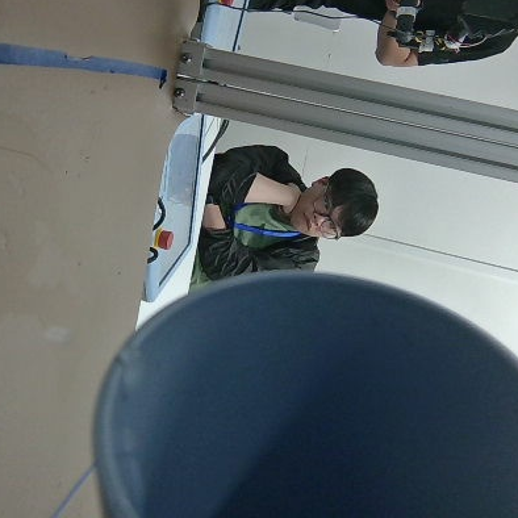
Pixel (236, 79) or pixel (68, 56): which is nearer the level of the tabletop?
pixel (68, 56)
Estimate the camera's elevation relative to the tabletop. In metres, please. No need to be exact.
0.18
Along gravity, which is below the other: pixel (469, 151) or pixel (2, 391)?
pixel (2, 391)
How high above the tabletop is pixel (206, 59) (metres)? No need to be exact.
0.03
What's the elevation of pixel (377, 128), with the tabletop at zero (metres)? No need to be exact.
0.20
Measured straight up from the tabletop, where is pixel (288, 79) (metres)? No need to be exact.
0.11
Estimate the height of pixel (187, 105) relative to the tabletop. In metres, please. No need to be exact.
0.02
